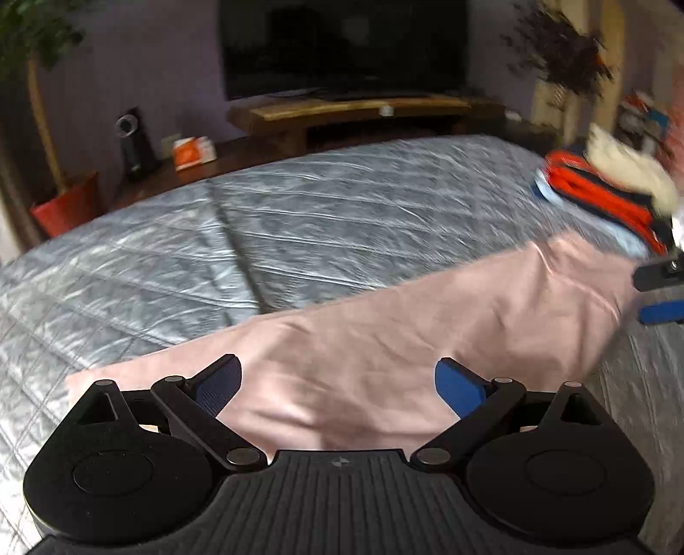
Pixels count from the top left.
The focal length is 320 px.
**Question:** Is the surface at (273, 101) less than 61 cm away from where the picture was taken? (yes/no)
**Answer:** No.

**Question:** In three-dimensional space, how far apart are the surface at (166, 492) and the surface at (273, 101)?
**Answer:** Roughly 125.7 cm.

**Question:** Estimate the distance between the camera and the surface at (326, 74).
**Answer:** Roughly 98.9 cm.

